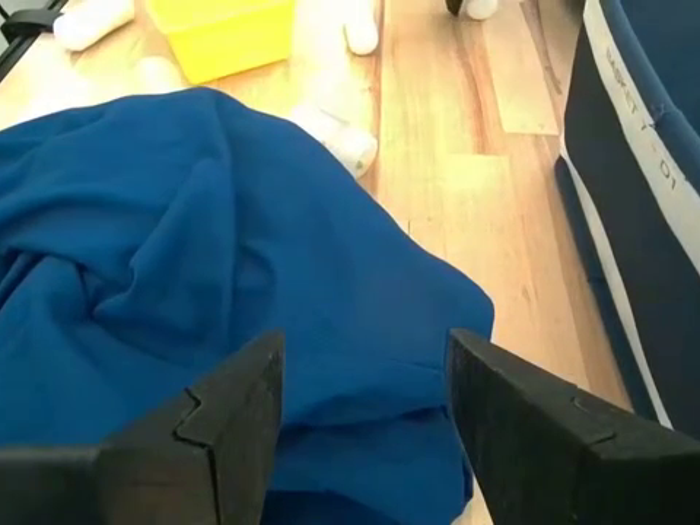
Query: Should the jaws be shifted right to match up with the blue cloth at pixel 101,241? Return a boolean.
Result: False
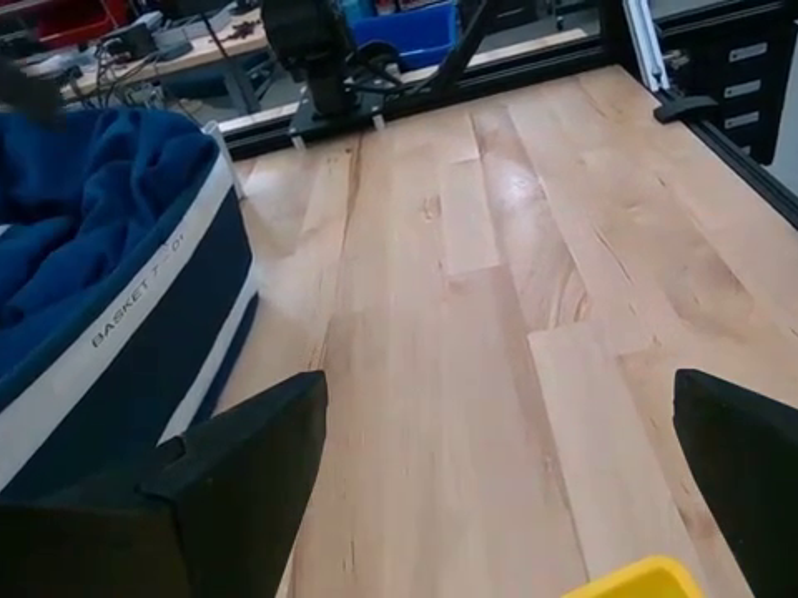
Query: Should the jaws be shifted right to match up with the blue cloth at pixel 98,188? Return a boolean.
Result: False
